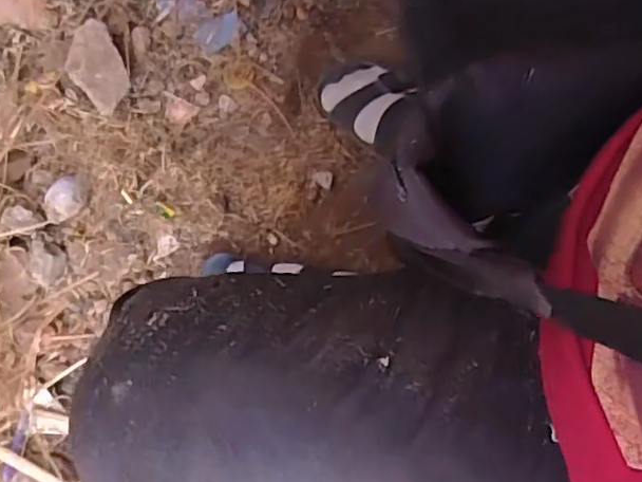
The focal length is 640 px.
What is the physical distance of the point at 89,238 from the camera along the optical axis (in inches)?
29.17

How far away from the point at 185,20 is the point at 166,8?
28 mm

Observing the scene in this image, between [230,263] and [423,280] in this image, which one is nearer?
[423,280]

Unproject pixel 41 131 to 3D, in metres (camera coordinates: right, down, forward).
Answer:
(-0.344, -0.135, 0.758)

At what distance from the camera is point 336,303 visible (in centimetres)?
39.9

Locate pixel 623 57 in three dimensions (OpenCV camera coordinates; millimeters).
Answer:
(162, -98, 357)

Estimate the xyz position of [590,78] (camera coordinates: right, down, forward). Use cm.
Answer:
(14.6, -8.8, 36.0)

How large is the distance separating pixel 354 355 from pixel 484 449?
3.46 inches

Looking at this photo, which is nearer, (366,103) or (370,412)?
(370,412)

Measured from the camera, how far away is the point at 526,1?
46.3 cm

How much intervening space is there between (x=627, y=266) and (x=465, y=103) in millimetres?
121

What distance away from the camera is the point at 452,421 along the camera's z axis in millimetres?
365

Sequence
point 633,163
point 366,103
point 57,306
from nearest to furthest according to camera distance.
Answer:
point 633,163 → point 57,306 → point 366,103

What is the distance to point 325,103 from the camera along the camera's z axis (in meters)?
0.796

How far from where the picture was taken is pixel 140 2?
78.7cm

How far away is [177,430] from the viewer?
1.099 feet

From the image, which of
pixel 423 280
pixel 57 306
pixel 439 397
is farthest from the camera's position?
pixel 57 306

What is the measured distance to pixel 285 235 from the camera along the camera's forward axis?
30.89 inches

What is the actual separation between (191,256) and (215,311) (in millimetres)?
396

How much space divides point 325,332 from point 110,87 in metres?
0.502

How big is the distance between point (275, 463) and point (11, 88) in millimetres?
624

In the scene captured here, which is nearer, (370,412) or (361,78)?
(370,412)

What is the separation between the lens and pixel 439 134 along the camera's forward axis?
363 millimetres
